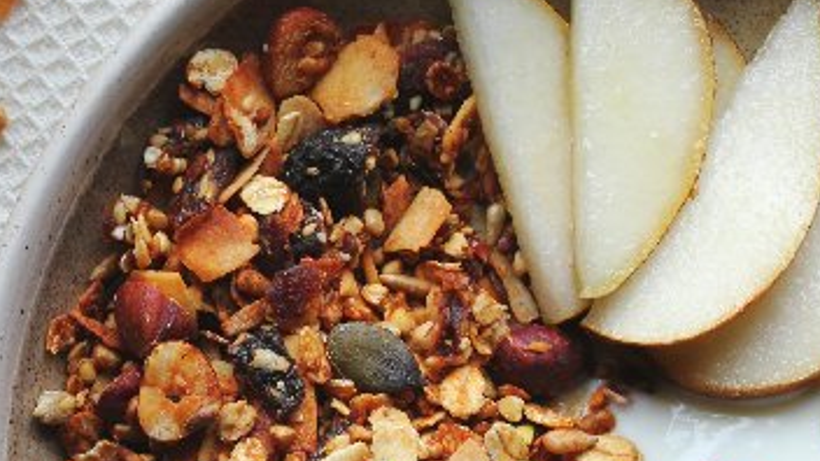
how wide is the hazelnut located at 539,359, more than 30 millimeters?
no
For a two-finger grasp, how wide is the green pumpkin seed located at 373,357?
Around 11 millimeters, I'd say.
How far does the green pumpkin seed located at 373,357 extend at its longest?
Best guess, 18 millimeters.
